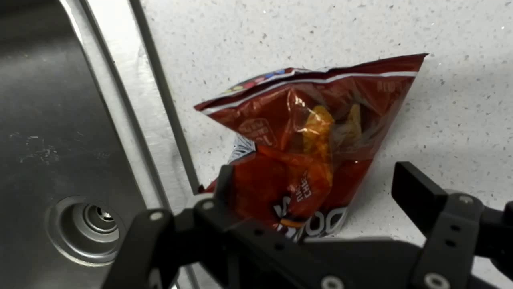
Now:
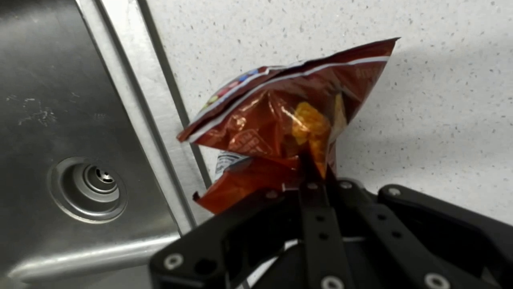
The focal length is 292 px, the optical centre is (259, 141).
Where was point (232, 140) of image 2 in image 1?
moved
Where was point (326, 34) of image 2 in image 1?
hidden
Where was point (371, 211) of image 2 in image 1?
on the gripper
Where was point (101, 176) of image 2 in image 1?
[102, 213]
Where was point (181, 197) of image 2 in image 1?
hidden
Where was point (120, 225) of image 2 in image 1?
hidden
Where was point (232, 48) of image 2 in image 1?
hidden
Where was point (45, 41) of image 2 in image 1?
[53, 80]
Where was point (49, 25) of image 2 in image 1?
[58, 64]
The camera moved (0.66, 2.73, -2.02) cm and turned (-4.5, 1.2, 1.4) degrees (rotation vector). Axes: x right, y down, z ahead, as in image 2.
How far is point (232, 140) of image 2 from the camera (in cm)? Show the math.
Same point in image 1: it moved, so can't triangulate
Estimated depth ≈ 14.1 cm
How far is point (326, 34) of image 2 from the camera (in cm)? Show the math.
Same point in image 1: hidden, so can't triangulate
Estimated depth ≈ 22.1 cm
